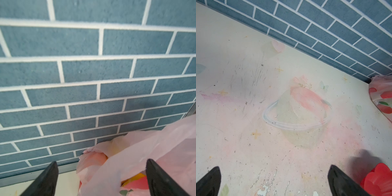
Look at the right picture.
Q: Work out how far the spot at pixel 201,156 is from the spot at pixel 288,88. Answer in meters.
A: About 0.30 m.
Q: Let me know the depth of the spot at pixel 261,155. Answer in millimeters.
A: Estimated at 266 mm.
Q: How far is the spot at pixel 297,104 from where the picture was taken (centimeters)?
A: It's about 38 cm away.
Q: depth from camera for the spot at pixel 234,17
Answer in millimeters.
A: About 388 mm from the camera.
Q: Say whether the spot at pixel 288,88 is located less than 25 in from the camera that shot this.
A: yes
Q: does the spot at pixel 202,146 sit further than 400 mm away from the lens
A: no
